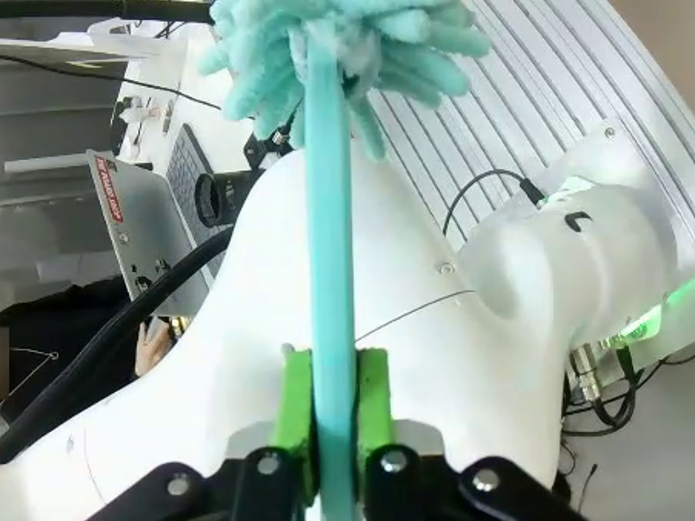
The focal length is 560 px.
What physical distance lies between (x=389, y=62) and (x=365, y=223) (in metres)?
0.167

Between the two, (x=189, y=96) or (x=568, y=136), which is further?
(x=189, y=96)

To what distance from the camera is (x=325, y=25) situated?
0.386ft

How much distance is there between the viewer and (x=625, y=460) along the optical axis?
1.271m

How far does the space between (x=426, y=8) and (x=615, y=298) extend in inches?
13.97

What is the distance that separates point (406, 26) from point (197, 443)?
23.1 centimetres

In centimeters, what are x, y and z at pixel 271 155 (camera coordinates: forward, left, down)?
(83.2, 11.5, -16.0)

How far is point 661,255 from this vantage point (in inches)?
18.49

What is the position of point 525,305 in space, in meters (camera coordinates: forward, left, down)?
(0.332, -0.110, 0.028)

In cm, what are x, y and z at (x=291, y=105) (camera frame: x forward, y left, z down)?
(14.1, 1.5, -4.1)

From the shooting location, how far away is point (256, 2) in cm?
11.4

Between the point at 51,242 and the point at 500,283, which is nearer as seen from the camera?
the point at 500,283

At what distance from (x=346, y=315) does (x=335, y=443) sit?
0.030 m

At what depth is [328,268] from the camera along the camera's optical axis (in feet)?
0.409

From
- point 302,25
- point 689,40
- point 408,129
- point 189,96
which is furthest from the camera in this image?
point 189,96

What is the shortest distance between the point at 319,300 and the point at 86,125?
3.418 m

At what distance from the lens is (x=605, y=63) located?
20.15 inches

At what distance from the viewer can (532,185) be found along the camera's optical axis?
1.831 ft

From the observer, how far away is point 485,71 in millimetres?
634

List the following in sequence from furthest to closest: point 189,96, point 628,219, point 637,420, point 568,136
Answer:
1. point 637,420
2. point 189,96
3. point 568,136
4. point 628,219

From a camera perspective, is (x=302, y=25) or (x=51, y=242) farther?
(x=51, y=242)

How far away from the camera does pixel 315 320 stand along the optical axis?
127 millimetres

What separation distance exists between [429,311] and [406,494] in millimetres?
201
